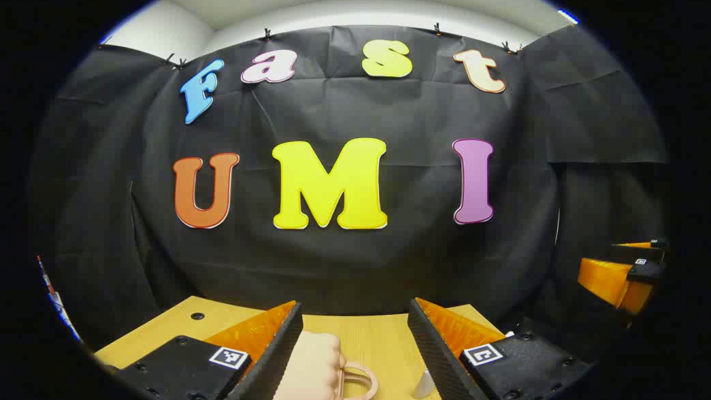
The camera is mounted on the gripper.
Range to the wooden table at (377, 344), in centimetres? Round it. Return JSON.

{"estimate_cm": 44}

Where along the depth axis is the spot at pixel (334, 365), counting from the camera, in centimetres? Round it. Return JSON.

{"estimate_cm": 25}

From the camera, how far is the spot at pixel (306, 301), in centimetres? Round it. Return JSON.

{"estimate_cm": 60}

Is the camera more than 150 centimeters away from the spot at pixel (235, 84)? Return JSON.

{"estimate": false}

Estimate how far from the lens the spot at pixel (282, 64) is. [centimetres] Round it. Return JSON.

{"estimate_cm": 64}

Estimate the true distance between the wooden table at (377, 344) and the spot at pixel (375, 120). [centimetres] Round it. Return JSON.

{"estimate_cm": 73}

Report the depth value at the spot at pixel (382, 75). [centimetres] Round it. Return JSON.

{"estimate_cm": 63}

